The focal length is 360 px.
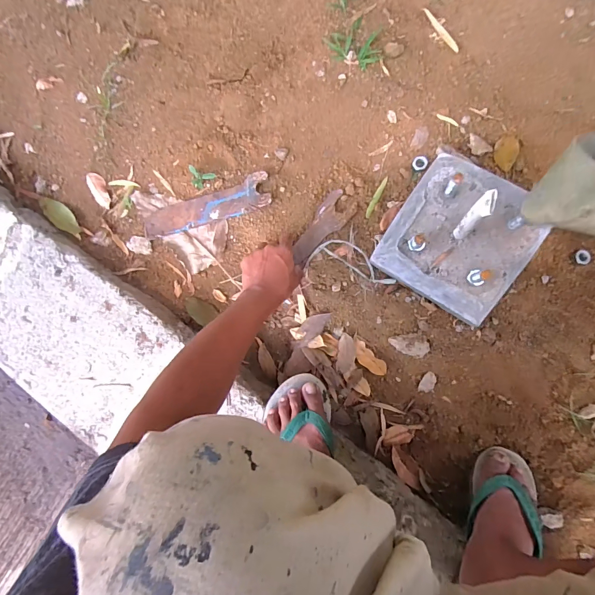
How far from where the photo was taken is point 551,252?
0.598 m

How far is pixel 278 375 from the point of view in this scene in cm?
65.6

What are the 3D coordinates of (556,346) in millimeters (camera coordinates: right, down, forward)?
(411, 78, 579)

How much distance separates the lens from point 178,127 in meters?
0.681

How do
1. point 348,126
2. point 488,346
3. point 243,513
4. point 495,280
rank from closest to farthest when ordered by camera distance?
point 243,513, point 495,280, point 488,346, point 348,126

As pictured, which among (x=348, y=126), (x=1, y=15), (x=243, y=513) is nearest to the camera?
(x=243, y=513)

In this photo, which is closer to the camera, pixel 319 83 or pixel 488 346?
pixel 488 346

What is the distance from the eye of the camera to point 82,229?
69.2 cm

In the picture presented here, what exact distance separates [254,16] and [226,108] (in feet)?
0.632

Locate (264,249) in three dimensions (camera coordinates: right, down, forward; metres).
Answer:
(-0.052, -0.076, 0.576)

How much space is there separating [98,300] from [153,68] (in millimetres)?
452

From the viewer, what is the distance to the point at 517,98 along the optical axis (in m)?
0.633

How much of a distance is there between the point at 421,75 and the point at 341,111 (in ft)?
0.510

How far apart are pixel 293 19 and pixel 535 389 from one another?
31.02 inches

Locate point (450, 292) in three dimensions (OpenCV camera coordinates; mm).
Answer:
(234, -7, 555)

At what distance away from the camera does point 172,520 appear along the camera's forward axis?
14.0cm

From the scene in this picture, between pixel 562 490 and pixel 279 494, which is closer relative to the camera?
pixel 279 494

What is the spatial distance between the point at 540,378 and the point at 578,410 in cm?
6.8

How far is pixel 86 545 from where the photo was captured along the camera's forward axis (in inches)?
5.81

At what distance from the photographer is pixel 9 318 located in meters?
0.666

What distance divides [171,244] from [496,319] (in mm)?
584

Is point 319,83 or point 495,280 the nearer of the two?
point 495,280

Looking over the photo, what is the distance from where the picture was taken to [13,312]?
0.661m
